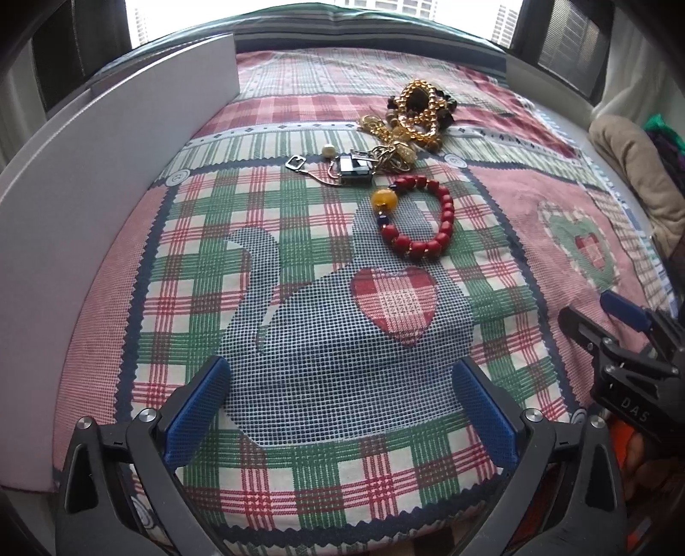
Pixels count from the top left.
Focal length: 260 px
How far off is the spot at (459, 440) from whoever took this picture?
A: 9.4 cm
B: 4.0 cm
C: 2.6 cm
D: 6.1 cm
A
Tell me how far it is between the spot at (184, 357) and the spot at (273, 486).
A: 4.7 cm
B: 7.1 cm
B
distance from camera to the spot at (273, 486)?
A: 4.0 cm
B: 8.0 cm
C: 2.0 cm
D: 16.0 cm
B
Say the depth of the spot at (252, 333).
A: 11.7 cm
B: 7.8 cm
A
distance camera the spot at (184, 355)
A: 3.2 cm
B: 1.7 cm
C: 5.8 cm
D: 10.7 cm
D
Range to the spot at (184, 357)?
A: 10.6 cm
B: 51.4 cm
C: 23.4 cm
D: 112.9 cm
A
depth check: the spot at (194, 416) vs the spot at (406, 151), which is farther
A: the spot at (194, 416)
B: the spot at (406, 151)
B
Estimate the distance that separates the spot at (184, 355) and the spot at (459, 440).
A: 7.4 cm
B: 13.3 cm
B
